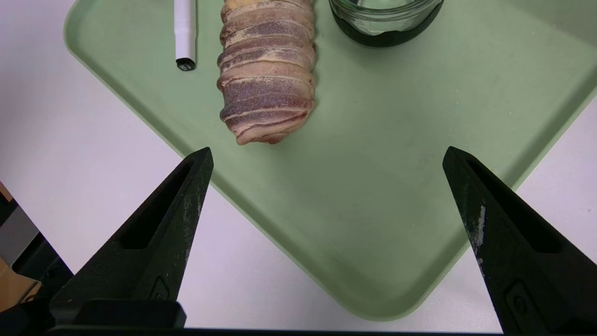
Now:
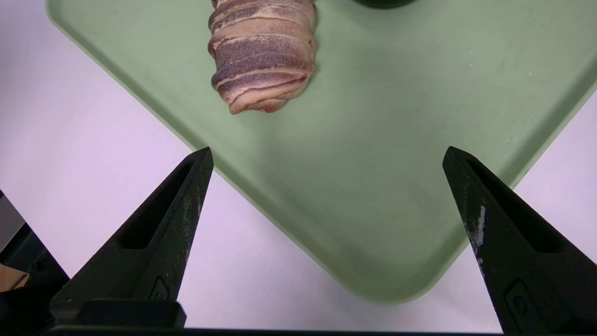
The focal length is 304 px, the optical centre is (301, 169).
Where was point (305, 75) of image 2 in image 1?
[305, 112]
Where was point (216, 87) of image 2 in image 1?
[224, 120]
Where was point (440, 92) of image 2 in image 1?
[429, 127]
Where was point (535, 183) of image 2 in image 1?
hidden
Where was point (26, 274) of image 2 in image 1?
[37, 282]
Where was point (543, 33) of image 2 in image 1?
[521, 75]
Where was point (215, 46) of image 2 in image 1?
[224, 84]
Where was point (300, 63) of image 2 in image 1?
[301, 102]
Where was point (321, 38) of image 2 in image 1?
[320, 73]
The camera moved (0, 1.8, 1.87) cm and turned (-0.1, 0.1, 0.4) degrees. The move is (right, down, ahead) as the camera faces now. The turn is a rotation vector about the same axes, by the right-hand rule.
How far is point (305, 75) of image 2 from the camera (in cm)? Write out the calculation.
Same point in image 1: (305, 112)
Lens distortion: small
With the camera's turn undone = (305, 112) rotated by (0.1, -0.1, -0.4) degrees = (304, 111)
Disparity in y = 111 − 75 = 36 px
Pixels from centre = 111 − 169 = -58 px
Depth = (focal length × move down − pixels from centre × move ahead) ÷ disparity = (304 × 1.8 − (-58) × 1.87) ÷ 36 = (547.2 − (-108.46)) ÷ 36 = 655.66 ÷ 36 = 18.2 cm
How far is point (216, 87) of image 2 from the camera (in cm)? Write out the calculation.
Same point in image 1: (224, 120)
Lens distortion: small
With the camera's turn undone = (224, 120) rotated by (0.1, -0.1, -0.4) degrees = (223, 120)
Disparity in y = 120 − 87 = 33 px
Pixels from centre = 120 − 169 = -49 px
Depth = (focal length × move down − pixels from centre × move ahead) ÷ disparity = (304 × 1.8 − (-49) × 1.87) ÷ 33 = (547.2 − (-91.63)) ÷ 33 = 638.83 ÷ 33 = 19.4 cm
